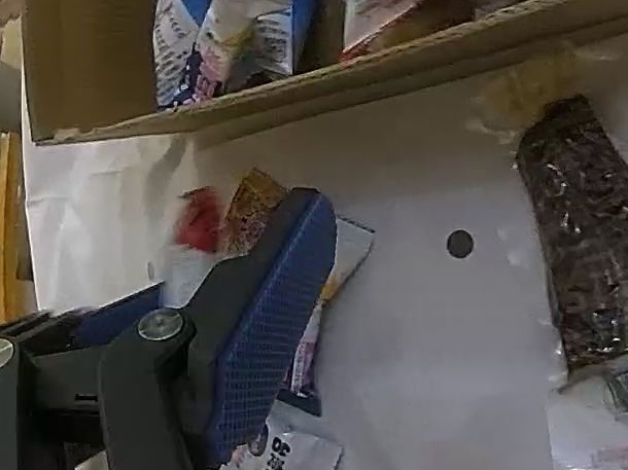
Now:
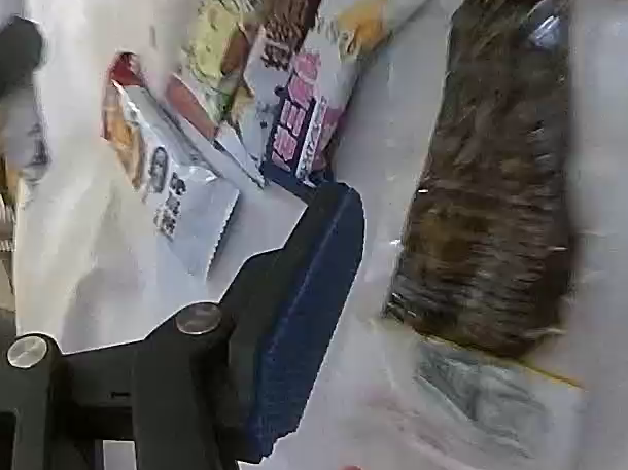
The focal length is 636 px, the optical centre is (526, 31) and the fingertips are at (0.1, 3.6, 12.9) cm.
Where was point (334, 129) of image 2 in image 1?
[312, 358]
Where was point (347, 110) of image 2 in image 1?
[318, 346]
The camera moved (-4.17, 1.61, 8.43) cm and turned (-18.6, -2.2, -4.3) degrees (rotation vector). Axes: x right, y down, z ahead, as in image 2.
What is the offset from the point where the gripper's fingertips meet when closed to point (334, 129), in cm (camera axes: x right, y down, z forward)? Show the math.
In image 1: (312, 358)
Lens distortion: too large to triangulate
Depth ≈ 17.8 cm
Right of the camera ≈ -5.6 cm
Down from the camera ≈ 2.9 cm
Offset = (right, down, depth) − fingertips = (-5.6, 2.9, 17.8) − (0.1, 3.6, 12.9) = (-5.7, -0.7, 4.9) cm
If I closed now, would that point be between the fingertips? no
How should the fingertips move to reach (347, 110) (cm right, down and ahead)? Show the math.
In image 1: (318, 346)
Lens distortion: too large to triangulate
Depth ≈ 18.2 cm
Right of the camera ≈ -5.3 cm
Down from the camera ≈ 2.4 cm
Offset = (right, down, depth) − fingertips = (-5.3, 2.4, 18.2) − (0.1, 3.6, 12.9) = (-5.4, -1.2, 5.3) cm
If I closed now, would that point be between the fingertips? no
